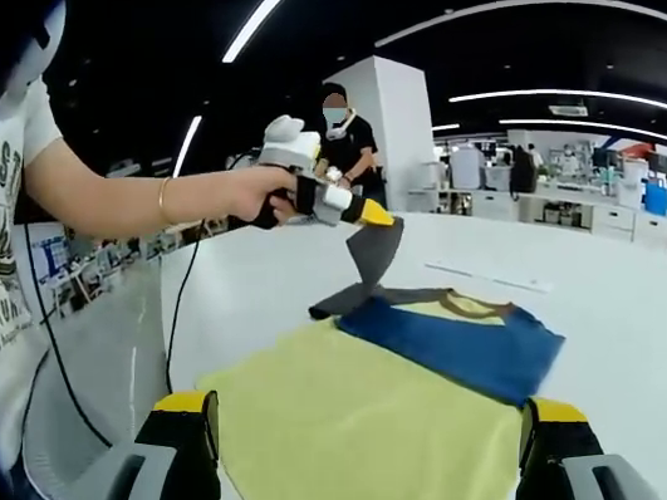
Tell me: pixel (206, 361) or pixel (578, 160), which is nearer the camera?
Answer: Pixel (206, 361).
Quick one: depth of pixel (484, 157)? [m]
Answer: 2.186m.
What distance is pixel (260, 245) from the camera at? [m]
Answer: 1.101m.
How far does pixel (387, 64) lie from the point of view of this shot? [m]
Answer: 2.567m.
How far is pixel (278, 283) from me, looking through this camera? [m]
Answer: 0.630m.
